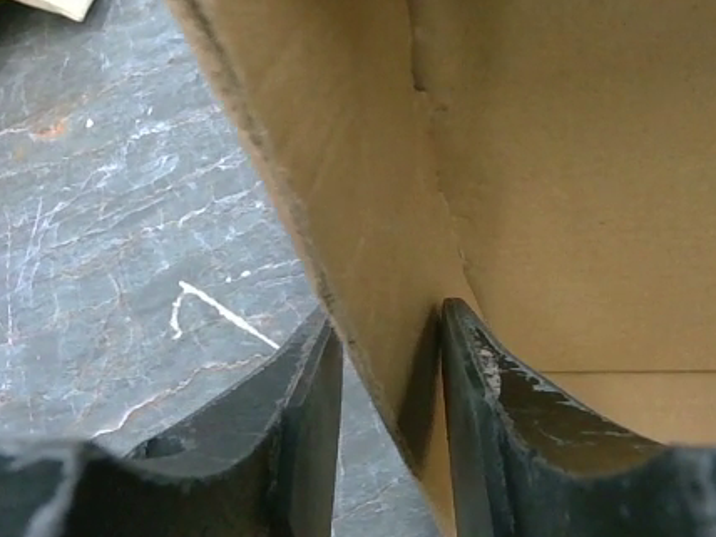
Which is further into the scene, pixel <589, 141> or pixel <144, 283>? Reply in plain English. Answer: Pixel <144, 283> is more distant.
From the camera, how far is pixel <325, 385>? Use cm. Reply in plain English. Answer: About 10.9 centimetres.
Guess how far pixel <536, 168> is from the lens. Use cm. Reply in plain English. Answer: Looks like 14.8 centimetres.
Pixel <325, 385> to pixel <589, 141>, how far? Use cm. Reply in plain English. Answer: 8.1 centimetres
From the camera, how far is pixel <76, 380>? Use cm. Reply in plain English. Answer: I'd estimate 25.6 centimetres.
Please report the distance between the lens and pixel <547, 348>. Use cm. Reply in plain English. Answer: 17.7 centimetres from the camera.
